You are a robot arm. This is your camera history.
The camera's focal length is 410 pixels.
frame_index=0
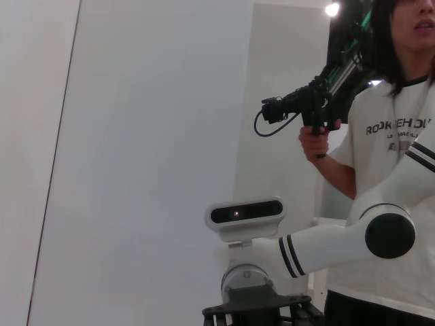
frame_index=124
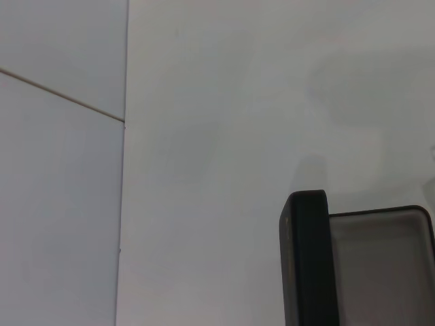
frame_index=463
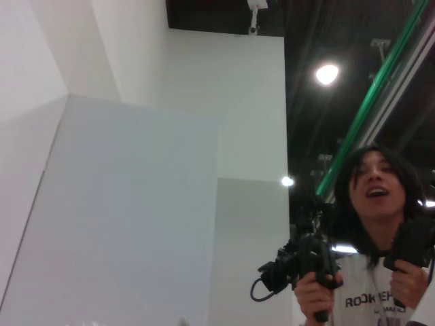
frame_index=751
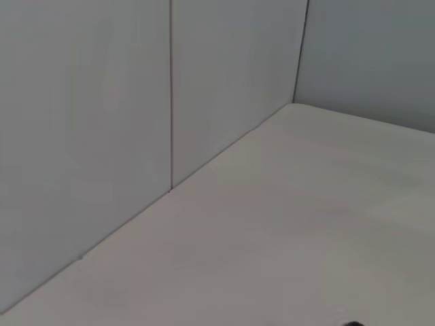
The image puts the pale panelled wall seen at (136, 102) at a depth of 377 mm.
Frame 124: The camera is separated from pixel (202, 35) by 421 mm.
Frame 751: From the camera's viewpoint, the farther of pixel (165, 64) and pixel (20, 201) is pixel (165, 64).
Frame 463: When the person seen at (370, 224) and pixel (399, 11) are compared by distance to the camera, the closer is the person seen at (370, 224).
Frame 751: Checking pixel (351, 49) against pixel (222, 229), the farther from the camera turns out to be pixel (351, 49).
